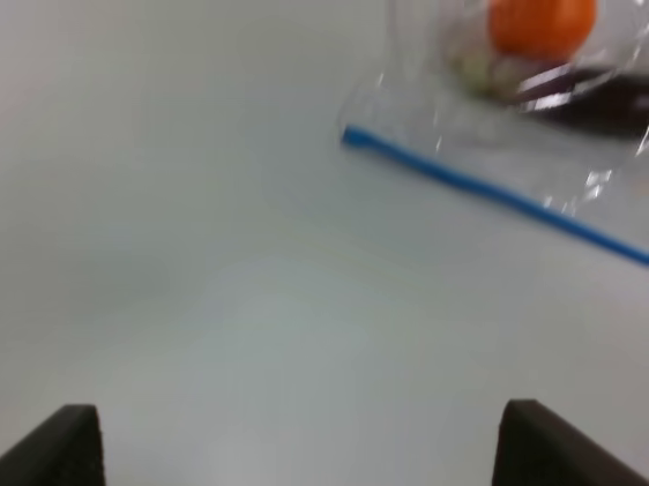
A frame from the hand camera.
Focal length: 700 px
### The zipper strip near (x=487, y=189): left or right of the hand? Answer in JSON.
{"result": "right"}

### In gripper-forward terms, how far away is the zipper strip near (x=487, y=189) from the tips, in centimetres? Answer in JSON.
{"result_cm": 33.2}

